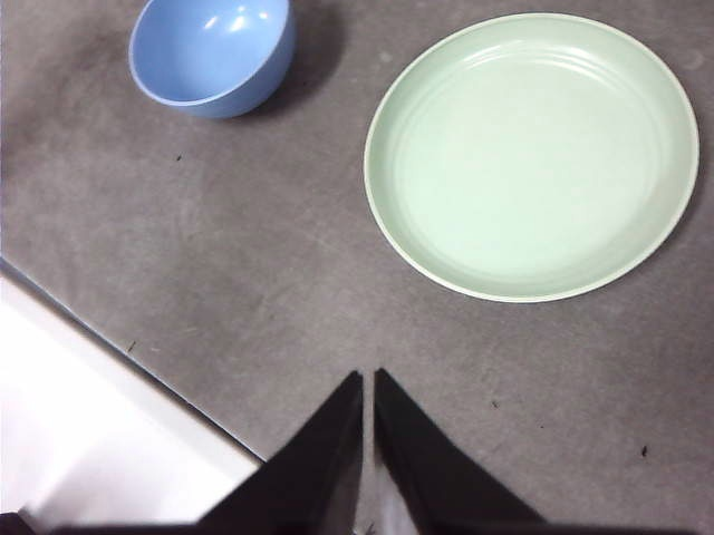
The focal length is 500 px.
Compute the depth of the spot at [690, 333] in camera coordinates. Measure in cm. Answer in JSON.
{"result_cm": 28.7}
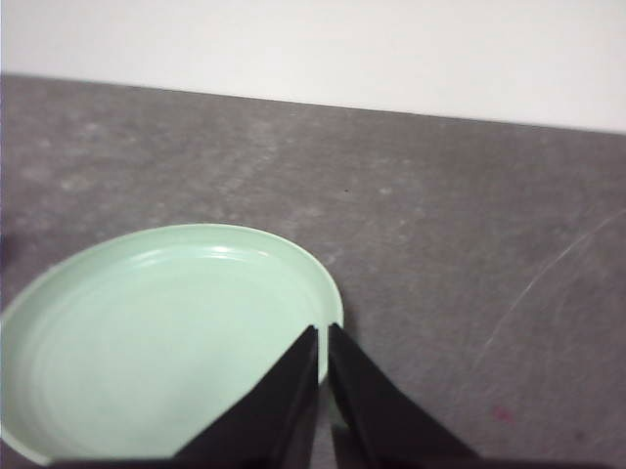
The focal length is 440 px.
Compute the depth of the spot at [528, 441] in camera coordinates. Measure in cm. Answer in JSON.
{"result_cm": 23.1}
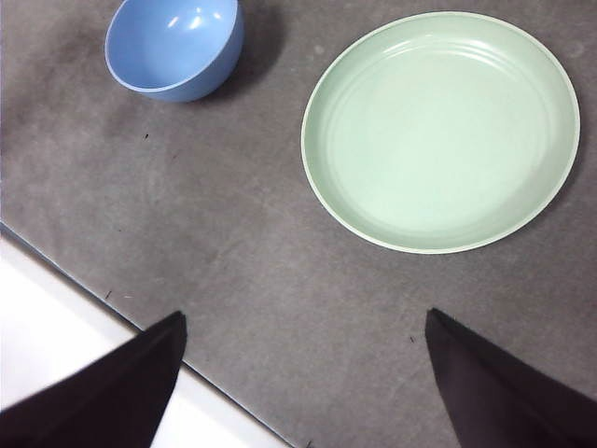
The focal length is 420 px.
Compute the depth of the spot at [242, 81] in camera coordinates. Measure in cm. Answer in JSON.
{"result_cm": 40.9}
